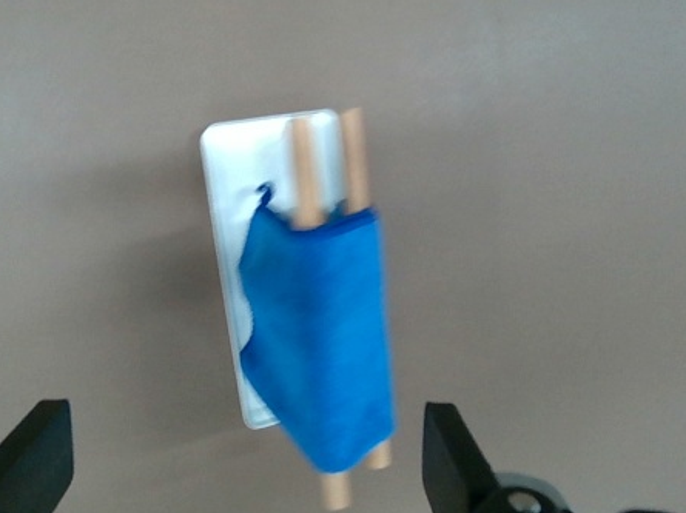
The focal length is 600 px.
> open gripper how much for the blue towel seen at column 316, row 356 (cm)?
That'd be about 9.1 cm.
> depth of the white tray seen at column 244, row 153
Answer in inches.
Looks like 18.0 in.
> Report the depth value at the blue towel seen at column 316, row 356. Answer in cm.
The blue towel seen at column 316, row 356 sits about 35.6 cm away.
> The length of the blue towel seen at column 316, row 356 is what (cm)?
15.1 cm end to end.
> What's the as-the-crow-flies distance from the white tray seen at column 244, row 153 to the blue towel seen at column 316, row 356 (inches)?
Best guess: 6.8 in.
